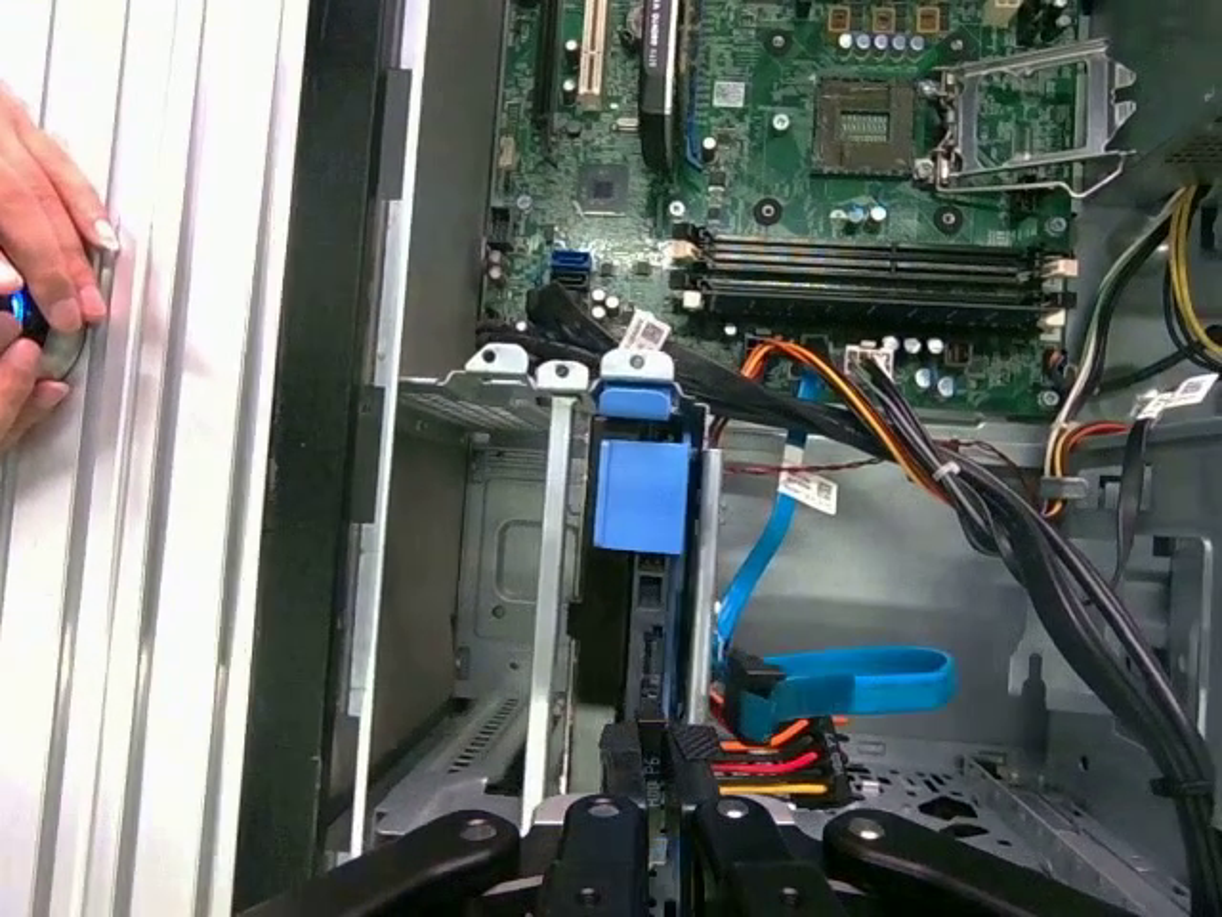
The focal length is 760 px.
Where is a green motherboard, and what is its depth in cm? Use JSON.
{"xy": [804, 125], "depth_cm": 32.8}
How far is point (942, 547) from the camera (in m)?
0.334
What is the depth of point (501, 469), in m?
0.346
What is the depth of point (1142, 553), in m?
0.310
